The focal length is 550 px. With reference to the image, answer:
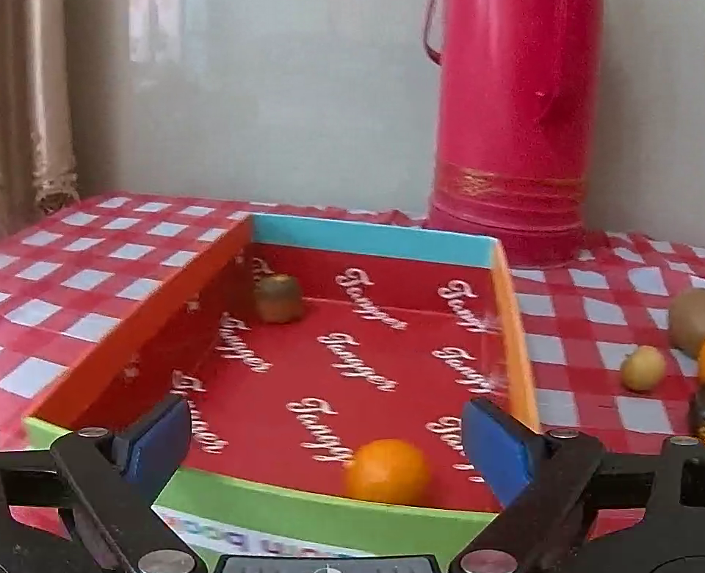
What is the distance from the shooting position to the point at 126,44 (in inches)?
23.20

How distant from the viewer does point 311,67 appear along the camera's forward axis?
1.849 feet

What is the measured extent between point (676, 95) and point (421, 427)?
18.93 inches

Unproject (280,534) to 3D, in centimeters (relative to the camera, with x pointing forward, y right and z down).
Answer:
(14.4, -2.0, 7.0)

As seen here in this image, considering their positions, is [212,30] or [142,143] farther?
[142,143]

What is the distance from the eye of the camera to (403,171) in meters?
0.586

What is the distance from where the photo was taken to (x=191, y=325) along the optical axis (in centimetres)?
28.1

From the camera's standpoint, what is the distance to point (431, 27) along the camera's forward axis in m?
0.506

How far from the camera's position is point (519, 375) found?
0.664 feet

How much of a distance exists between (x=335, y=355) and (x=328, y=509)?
17.2 centimetres

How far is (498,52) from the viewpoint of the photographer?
1.267 ft

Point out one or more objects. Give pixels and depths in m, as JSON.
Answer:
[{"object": "orange", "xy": [388, 471], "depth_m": 0.189}, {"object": "tall red thermos", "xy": [512, 59], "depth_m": 0.383}, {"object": "red box", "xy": [518, 347], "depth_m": 0.213}, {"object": "small brown kiwi", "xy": [279, 298], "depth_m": 0.331}]

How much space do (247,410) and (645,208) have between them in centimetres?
49.5

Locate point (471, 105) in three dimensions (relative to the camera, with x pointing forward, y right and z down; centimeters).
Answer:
(41.7, 9.7, -14.5)

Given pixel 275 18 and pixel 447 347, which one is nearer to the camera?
pixel 447 347

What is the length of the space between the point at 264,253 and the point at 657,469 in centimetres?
30.6

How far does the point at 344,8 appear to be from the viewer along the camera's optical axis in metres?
0.532

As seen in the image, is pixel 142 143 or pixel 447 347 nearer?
pixel 447 347
